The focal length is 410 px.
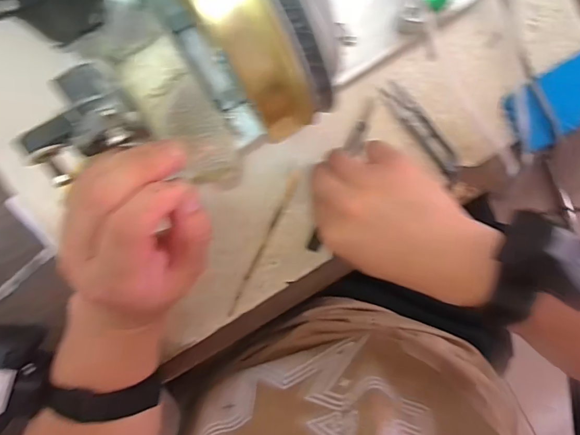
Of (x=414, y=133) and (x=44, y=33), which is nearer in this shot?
(x=44, y=33)

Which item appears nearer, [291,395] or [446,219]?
[446,219]

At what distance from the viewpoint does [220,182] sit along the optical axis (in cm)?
35.9

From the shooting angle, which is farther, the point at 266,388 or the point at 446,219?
the point at 266,388

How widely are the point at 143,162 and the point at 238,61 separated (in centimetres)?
7.3

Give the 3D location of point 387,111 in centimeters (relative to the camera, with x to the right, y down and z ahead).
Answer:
(9.2, -9.9, 37.4)

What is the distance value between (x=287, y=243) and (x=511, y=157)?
233 millimetres

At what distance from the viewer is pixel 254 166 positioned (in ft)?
1.191

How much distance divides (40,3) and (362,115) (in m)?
0.251

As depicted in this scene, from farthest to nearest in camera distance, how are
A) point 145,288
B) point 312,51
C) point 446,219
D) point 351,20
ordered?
point 351,20
point 446,219
point 145,288
point 312,51

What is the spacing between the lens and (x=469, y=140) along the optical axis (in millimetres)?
378

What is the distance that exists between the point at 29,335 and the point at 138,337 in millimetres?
73

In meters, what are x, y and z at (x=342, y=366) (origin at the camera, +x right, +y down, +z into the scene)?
(0.049, 0.140, 0.379)

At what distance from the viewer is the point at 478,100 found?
0.376 metres

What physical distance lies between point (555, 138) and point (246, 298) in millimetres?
333

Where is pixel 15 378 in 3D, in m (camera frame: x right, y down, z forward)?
(-0.194, 0.114, 0.305)

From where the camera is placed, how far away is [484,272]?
26.3 cm

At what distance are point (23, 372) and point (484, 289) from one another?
327 mm

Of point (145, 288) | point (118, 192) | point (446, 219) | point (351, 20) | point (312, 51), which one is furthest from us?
point (351, 20)

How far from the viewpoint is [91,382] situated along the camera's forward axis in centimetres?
31.4

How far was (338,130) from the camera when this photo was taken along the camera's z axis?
375mm

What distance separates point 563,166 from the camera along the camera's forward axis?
1228 mm

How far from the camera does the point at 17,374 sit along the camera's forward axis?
1.001 feet
